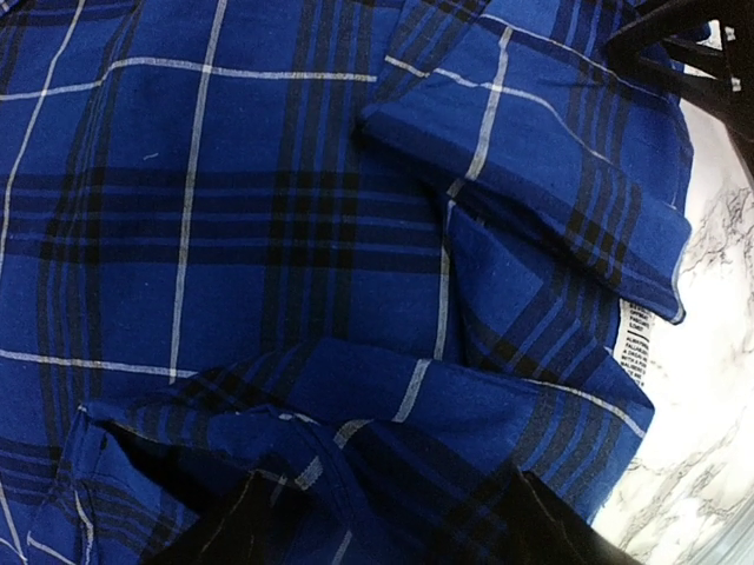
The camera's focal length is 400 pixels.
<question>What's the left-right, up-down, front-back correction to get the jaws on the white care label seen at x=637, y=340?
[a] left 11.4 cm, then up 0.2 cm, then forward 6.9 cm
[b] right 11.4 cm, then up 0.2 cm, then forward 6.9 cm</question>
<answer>[b]</answer>
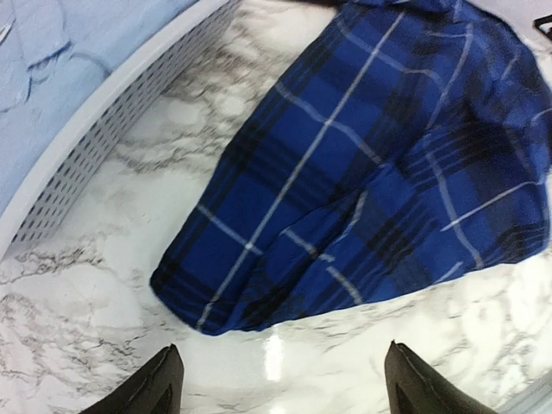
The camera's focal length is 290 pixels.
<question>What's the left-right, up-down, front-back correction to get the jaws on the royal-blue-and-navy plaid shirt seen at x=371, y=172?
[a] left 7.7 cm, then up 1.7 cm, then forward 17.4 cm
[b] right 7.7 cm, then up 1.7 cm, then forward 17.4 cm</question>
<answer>[b]</answer>
